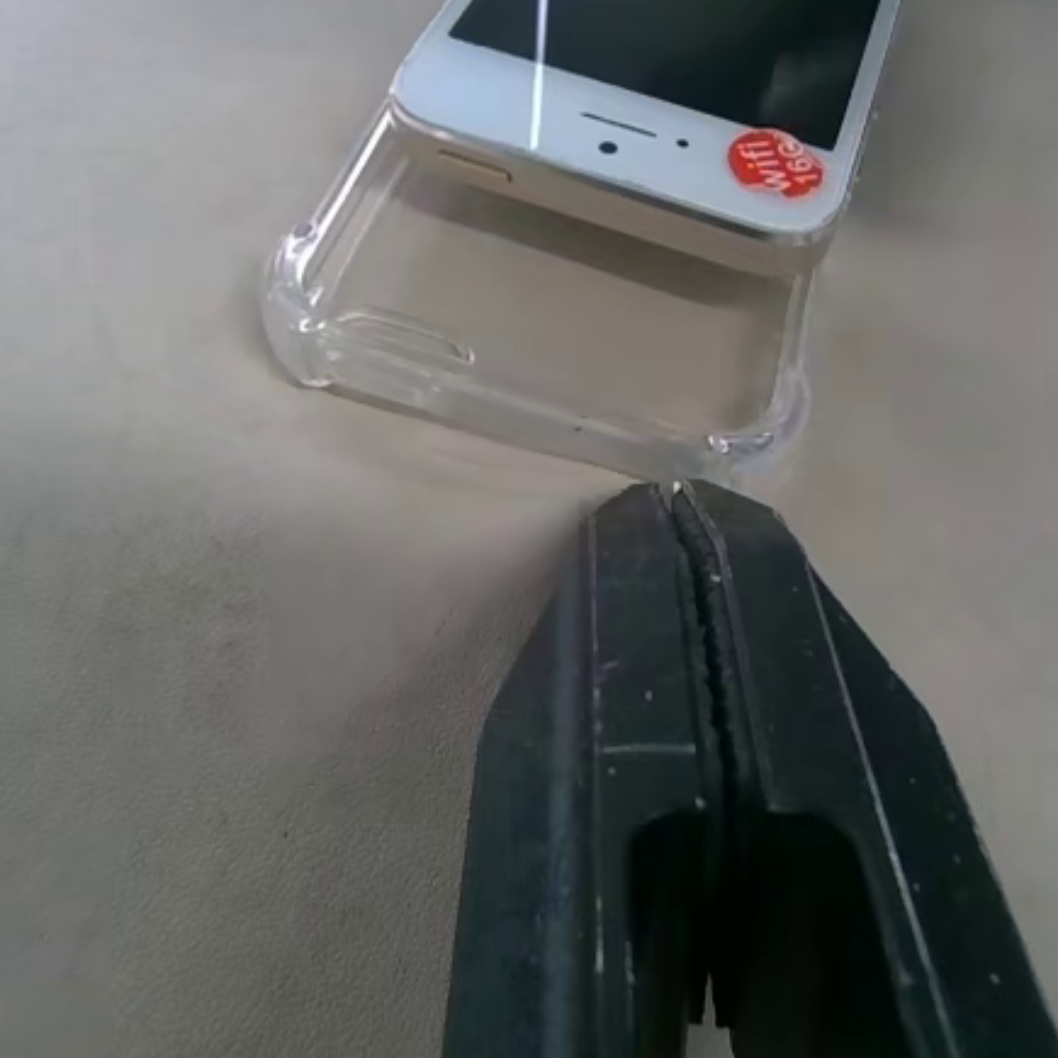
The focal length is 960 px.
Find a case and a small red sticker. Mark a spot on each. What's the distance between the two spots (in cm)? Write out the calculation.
Case: at (451, 302), depth ~ 11.2 cm
Small red sticker: at (769, 164), depth ~ 10.6 cm
Offset across the image ~ 3.9 cm
Depth offset = 11.2 - 10.6 = 0.6 cm
Total distance = sqrt(offset across the image**2 + depth offset**2) = sqrt(3.9**2 + 0.6**2) = 3.9 cm
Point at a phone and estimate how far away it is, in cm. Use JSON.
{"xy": [653, 62], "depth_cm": 11.5}
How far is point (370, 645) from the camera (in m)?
0.093
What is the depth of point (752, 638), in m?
0.068
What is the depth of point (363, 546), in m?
0.099
